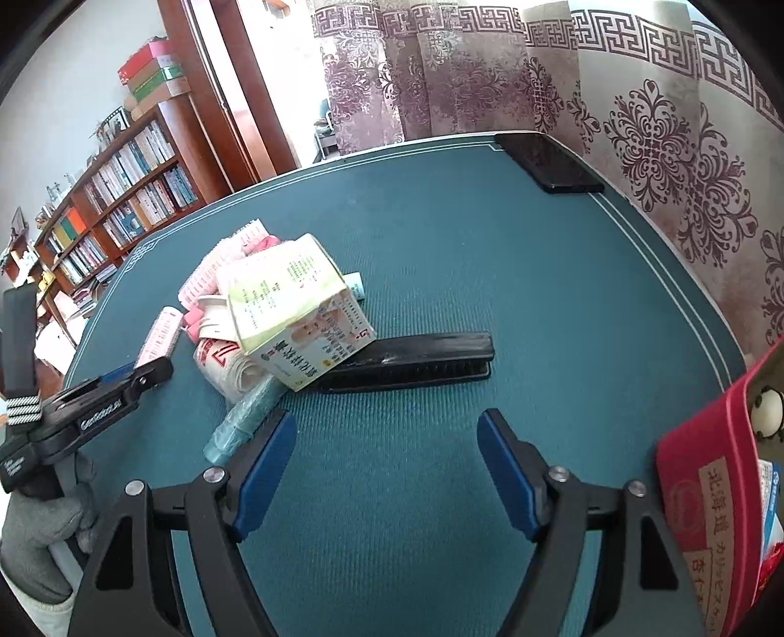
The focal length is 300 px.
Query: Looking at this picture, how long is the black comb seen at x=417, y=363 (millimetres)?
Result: Looks like 81 millimetres.
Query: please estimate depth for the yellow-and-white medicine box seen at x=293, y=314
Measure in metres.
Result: I'd say 0.113 metres.
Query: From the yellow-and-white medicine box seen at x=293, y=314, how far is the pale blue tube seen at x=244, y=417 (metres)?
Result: They're about 0.077 metres apart.
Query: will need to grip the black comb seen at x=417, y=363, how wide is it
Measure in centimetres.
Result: Something like 2.8 centimetres.
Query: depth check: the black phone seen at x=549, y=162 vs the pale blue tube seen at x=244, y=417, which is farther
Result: Farther: the black phone
